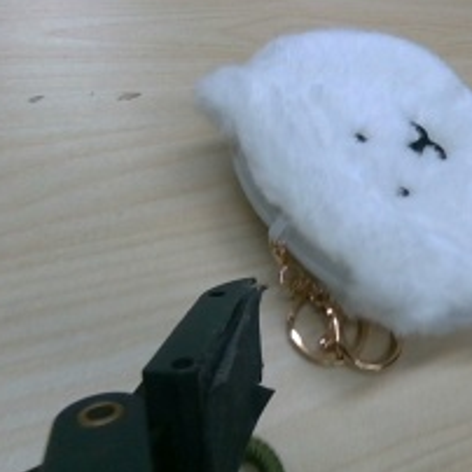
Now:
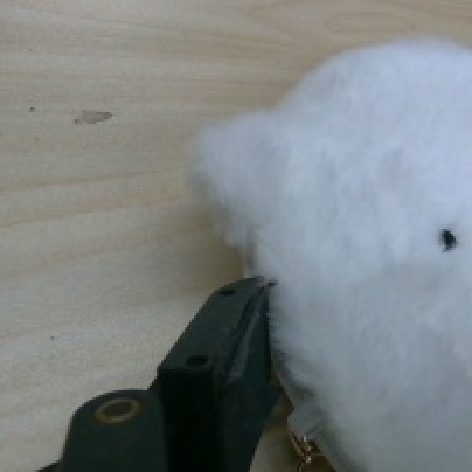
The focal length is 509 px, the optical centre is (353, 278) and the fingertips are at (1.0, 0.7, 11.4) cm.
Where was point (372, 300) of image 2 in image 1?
[309, 154]
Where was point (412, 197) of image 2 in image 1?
[332, 110]
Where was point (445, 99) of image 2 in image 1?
[351, 58]
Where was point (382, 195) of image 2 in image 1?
[312, 108]
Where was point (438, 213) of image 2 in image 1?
[351, 123]
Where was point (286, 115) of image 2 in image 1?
[247, 66]
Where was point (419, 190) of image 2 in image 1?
[337, 109]
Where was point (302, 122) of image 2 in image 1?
[258, 69]
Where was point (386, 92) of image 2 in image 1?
[310, 54]
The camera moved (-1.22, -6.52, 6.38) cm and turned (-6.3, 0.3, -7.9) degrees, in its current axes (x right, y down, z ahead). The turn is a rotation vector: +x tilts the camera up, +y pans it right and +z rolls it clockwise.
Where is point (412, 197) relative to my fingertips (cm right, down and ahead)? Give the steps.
Same point in image 1: (332, 110)
Lens distortion: small
Corrected for the turn = (332, 110) rotated by (6.3, -0.3, 7.9) degrees = (357, 44)
Shift in y = 44 - 197 = -153 px
Pixels from centre = 44 - 278 = -234 px
Depth = (focal length · move down - pixels from centre · move ahead) / shift = (509 · (-6.52) - (-234) · 6.38) / (-153) = (-3318.68 - (-1492.92)) / (-153) = -1825.76 / (-153) = 11.9 cm
Right of the camera = (x - centre x) · depth / focal length = (412 - 353) · 11.9 / 509 = 1.4 cm
Down from the camera = (y - centre y) · depth / focal length = (197 - 278) · 11.9 / 509 = -1.9 cm
Offset = (right, down, depth) - fingertips = (1.4, -1.9, 11.9) - (1.0, 0.7, 11.4) = (0.4, -2.6, 0.5) cm
Between the fingers? no
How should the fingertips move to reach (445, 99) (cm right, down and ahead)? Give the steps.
Same point in image 1: (351, 58)
Lens distortion: small
Corrected for the turn = (351, 58) rotated by (6.3, -0.3, 7.9) degrees = (384, -10)
Shift in y = -10 - 99 = -109 px
Pixels from centre = -10 - 278 = -288 px
Depth = (focal length · move down - pixels from centre · move ahead) / shift = (509 · (-6.52) - (-288) · 6.38) / (-109) = (-3318.68 - (-1837.44)) / (-109) = -1481.24 / (-109) = 13.6 cm
Right of the camera = (x - centre x) · depth / focal length = (445 - 353) · 13.6 / 509 = 2.5 cm
Down from the camera = (y - centre y) · depth / focal length = (99 - 278) · 13.6 / 509 = -4.8 cm
Offset = (right, down, depth) - fingertips = (2.5, -4.8, 13.6) - (1.0, 0.7, 11.4) = (1.5, -5.5, 2.2) cm
Between the fingers? no
